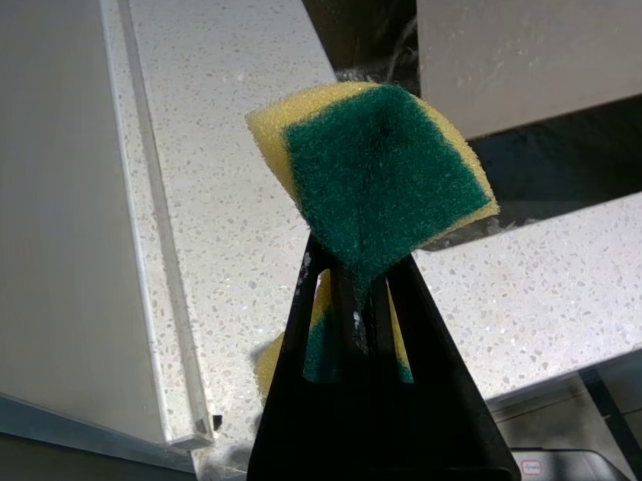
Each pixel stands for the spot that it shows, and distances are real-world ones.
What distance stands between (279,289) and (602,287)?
0.184m

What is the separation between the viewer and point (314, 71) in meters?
0.380

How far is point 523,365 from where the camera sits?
0.261 metres

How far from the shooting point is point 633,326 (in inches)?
10.68

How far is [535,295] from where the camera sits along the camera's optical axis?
0.917 feet

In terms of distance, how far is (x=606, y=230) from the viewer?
0.977 feet

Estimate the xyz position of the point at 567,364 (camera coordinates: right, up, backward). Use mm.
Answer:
(130, -66, -261)

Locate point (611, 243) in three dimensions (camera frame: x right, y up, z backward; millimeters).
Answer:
(172, -2, -294)

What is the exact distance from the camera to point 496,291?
0.922 feet

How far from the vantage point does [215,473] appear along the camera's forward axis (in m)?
0.242

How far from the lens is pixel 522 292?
0.920ft

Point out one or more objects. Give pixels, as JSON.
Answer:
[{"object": "sponge", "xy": [378, 176]}]

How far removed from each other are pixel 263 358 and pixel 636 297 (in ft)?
0.692
